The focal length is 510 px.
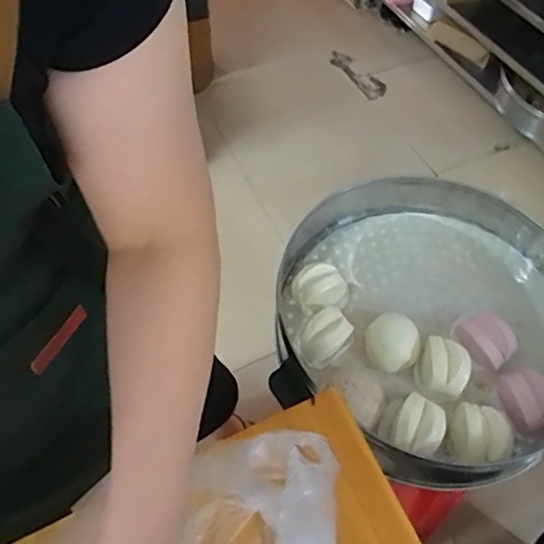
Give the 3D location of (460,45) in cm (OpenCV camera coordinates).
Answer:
(76.1, -91.3, 190.9)

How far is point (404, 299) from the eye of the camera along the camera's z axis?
900 mm

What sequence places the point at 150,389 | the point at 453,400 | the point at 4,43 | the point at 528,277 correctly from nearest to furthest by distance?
the point at 4,43
the point at 150,389
the point at 453,400
the point at 528,277

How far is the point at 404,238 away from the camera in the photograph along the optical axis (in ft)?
3.249

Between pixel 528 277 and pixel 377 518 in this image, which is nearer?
pixel 377 518

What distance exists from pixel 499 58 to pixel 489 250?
113.3 cm

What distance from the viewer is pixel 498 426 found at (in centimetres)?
71.1

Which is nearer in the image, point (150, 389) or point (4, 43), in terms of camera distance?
point (4, 43)

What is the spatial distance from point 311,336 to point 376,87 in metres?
1.560

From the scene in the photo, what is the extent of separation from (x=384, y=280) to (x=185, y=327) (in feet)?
2.058

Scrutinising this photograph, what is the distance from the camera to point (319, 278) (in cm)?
86.9

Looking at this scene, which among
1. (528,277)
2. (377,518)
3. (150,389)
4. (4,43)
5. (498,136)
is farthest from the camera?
(498,136)

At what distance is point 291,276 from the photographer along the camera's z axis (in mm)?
943

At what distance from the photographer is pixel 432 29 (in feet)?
6.686

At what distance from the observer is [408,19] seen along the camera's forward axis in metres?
2.190

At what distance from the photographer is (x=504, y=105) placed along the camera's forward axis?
1.721 metres

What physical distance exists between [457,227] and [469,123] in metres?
1.107

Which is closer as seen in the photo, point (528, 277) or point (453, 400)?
point (453, 400)

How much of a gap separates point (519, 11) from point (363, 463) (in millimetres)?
1653

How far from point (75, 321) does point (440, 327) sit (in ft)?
1.905

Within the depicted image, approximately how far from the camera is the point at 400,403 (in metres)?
0.816

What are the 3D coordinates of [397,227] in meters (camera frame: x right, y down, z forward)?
(0.254, -0.090, 1.004)

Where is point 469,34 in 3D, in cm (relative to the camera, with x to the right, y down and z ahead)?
(76.6, -92.0, 183.4)
